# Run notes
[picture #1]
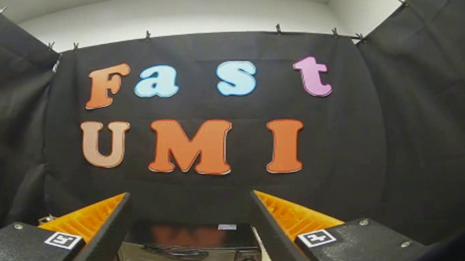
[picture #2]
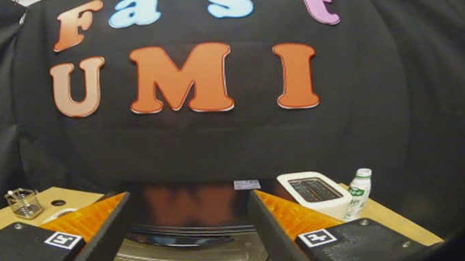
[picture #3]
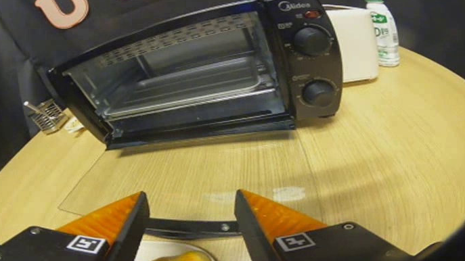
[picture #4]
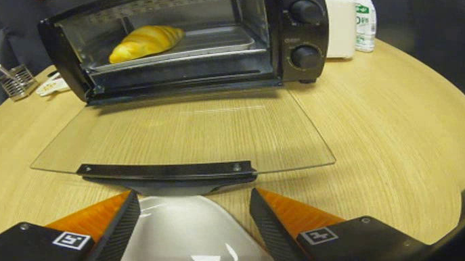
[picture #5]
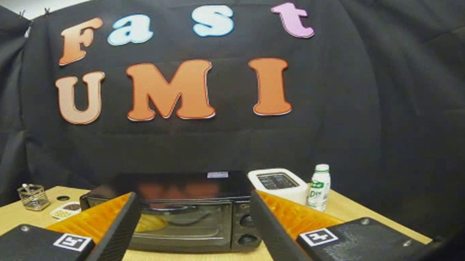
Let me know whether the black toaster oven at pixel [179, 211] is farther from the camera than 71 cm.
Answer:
Nope.
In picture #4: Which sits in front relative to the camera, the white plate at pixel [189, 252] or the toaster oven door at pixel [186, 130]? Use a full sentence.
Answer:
Between the white plate at pixel [189, 252] and the toaster oven door at pixel [186, 130], the one closer to the camera is the white plate.
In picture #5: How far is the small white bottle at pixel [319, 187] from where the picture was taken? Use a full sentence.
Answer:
Measured from the camera, the small white bottle at pixel [319, 187] is 52.8 cm away.
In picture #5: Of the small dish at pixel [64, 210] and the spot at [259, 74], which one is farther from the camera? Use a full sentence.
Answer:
Measured from the camera, the farther of the spot at [259, 74] and the small dish at pixel [64, 210] is the spot at [259, 74].
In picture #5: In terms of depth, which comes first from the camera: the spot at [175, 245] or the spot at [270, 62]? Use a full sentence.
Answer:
Of the spot at [175, 245] and the spot at [270, 62], the camera is closer to the spot at [175, 245].
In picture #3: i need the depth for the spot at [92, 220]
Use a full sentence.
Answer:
The distance from the camera to the spot at [92, 220] is 9.2 cm.
